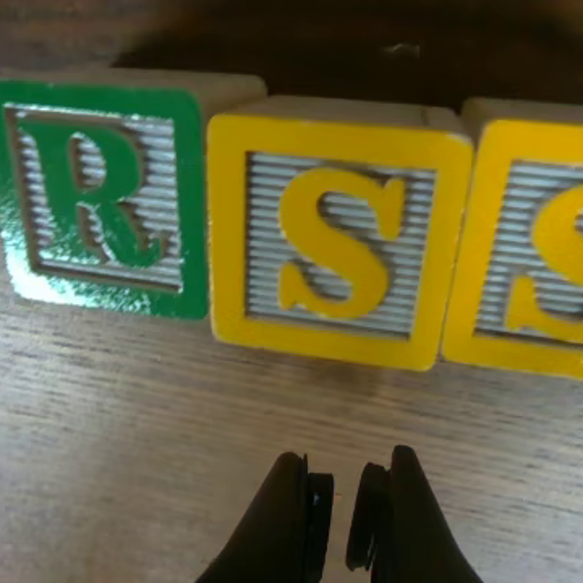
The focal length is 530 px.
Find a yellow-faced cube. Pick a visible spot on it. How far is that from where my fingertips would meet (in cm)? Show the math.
Where the fingertips would meet: pixel (309, 483), depth ≈ 9.5 cm
Yellow-faced cube: pixel (339, 175), depth ≈ 6.1 cm
Forward = object depth - fingertip depth = 6.1 - 9.5 = -3.4 cm
Right of the fingertips ≈ 0.3 cm
Down from the fingertips ≈ -4.8 cm
Straight-line distance = √(forward² + right² + down²) = √((-3.4)² + 0.3² + (-4.8)²) = 5.9 cm
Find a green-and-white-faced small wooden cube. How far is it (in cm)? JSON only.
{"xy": [91, 136], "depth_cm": 6.5}
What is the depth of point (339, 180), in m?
0.06
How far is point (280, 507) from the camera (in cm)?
7.2
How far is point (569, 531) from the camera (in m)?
0.12
